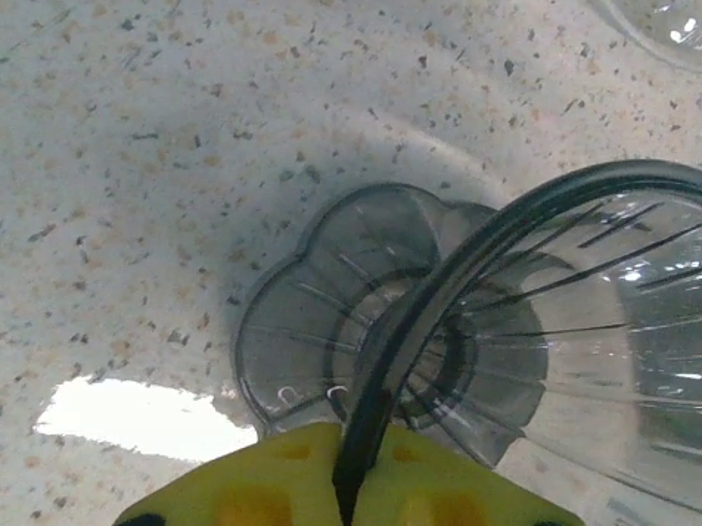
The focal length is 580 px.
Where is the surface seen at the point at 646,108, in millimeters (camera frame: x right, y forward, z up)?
(96, 186, 51)

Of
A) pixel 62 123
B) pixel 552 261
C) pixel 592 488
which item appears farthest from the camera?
pixel 592 488

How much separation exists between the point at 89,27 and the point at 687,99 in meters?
0.184

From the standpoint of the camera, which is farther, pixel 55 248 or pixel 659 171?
pixel 55 248

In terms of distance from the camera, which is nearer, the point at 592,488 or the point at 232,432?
the point at 232,432

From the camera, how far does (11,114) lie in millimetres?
131

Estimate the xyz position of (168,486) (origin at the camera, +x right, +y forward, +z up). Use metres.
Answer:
(-0.022, 0.070, -0.027)

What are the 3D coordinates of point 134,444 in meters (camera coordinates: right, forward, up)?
(-0.058, 0.154, -0.049)

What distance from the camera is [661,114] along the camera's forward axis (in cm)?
18.8

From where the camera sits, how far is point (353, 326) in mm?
165

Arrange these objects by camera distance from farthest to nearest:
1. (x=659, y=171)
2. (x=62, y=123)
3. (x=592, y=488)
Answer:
(x=592, y=488)
(x=62, y=123)
(x=659, y=171)

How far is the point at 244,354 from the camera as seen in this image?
0.159 m

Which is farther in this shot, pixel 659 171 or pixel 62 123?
pixel 62 123

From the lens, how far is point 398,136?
0.162 m

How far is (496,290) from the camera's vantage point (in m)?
0.164

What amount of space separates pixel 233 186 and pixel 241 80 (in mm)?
27

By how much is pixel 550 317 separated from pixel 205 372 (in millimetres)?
101

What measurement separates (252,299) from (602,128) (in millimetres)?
122

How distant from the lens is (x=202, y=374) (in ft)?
0.513

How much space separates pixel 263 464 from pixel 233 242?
0.282 feet

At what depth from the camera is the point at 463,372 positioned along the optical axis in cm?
17.1

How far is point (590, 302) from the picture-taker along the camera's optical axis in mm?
170
